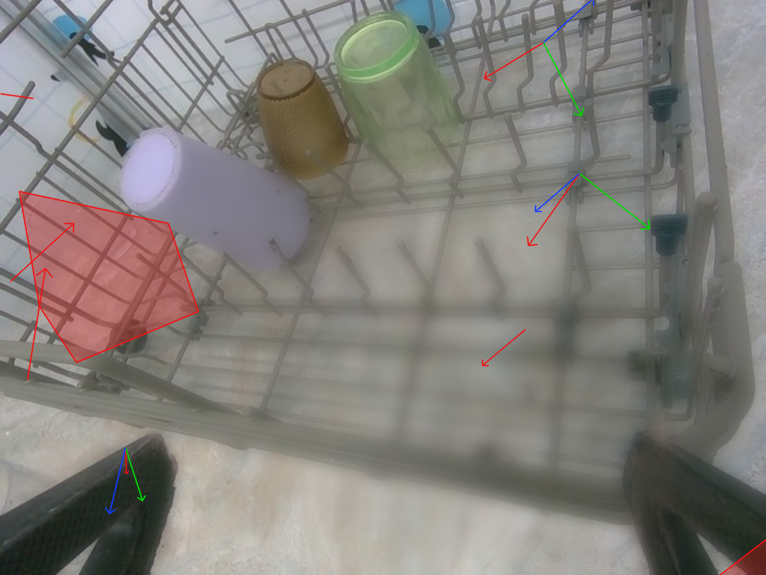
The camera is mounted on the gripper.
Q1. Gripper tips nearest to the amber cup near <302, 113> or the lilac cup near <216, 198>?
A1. the lilac cup

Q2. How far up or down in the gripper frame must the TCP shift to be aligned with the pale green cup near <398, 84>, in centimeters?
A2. 5.8 cm up

